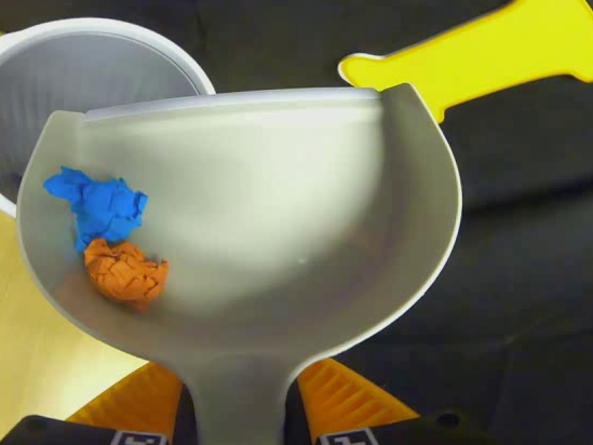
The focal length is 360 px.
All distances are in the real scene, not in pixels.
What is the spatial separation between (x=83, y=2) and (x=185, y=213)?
0.34m

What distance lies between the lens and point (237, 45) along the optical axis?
0.32 m

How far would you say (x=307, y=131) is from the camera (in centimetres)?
17.4

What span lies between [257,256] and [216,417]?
3.71 inches

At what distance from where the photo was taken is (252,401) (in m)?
0.10

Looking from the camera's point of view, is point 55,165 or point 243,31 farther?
point 243,31

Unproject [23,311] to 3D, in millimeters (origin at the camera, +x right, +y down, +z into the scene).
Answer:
(-310, 129, 298)

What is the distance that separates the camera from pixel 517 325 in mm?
565

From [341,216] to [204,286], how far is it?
3.14 inches

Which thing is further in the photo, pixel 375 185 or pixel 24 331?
pixel 24 331

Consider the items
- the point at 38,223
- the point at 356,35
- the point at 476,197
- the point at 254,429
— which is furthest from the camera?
the point at 476,197

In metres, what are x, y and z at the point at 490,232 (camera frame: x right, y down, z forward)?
(0.356, 0.028, 0.559)

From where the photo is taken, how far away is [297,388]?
108 mm

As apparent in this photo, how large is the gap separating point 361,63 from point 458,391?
0.76m

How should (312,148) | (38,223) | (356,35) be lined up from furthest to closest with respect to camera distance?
(356,35) → (312,148) → (38,223)

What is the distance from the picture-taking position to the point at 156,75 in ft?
0.95

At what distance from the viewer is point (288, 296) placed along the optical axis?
0.16 metres

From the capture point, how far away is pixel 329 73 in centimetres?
33.8

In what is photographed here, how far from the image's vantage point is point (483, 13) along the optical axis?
0.679 feet

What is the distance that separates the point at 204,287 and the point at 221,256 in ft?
0.07

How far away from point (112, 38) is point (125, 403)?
0.33 m

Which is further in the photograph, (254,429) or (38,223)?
(38,223)

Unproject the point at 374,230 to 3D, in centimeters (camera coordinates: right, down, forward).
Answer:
(4.0, 0.5, 17.5)
